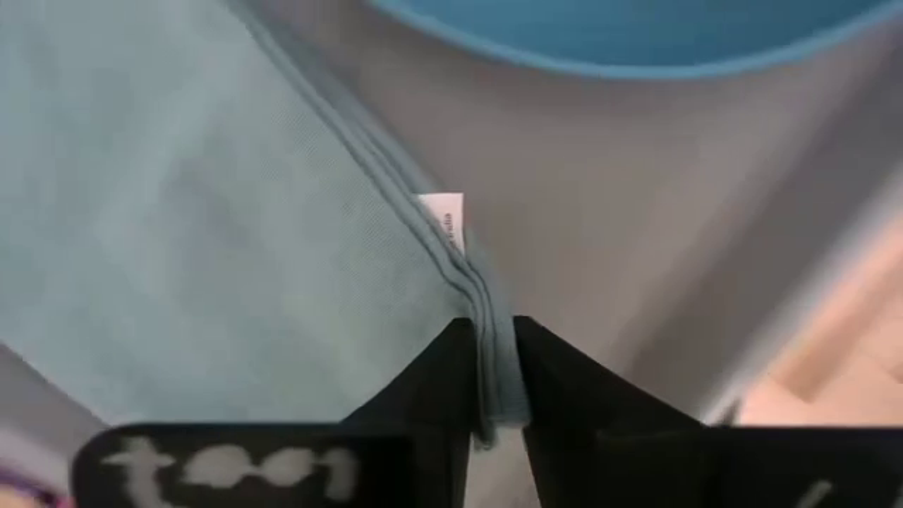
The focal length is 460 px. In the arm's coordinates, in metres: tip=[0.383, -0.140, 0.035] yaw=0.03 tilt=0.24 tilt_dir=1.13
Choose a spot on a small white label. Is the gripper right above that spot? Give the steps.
Small white label: pixel (446, 223)
Spot straight below the gripper: (496, 338)
Offset right in the picture ≈ -0.008 m
Offset up in the picture ≈ 0.026 m
Picture right, in the arm's axes = (cos(yaw), sin(yaw)) = (cos(0.03), sin(0.03)) = (1.000, 0.030)
Picture up, in the arm's axes = (-sin(yaw), cos(yaw)) = (-0.030, 1.000)
Move = offset right × picture right + offset up × picture up = -0.008 × (1.000, 0.030) + 0.026 × (-0.030, 1.000) = (-0.009, 0.026) m
New position = tip + move = (0.383, -0.140) + (-0.009, 0.026) = (0.374, -0.114) m
Length of the move = √((-0.009)² + 0.026²) = 0.028 m
Lined up (within 0.02 m)? 0.028 ≥ 0.02, so no
